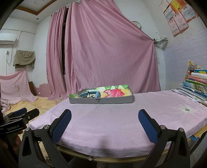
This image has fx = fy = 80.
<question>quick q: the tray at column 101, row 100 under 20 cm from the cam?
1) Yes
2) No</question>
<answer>2</answer>
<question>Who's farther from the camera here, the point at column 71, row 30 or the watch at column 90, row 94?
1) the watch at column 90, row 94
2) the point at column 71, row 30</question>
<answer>2</answer>
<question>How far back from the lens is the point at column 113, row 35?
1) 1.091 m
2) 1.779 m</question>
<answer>1</answer>
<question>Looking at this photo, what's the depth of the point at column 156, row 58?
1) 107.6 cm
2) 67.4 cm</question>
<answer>1</answer>
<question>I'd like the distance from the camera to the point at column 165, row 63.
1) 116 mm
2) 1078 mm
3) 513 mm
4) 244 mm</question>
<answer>2</answer>
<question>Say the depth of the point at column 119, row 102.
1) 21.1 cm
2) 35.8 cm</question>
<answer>2</answer>
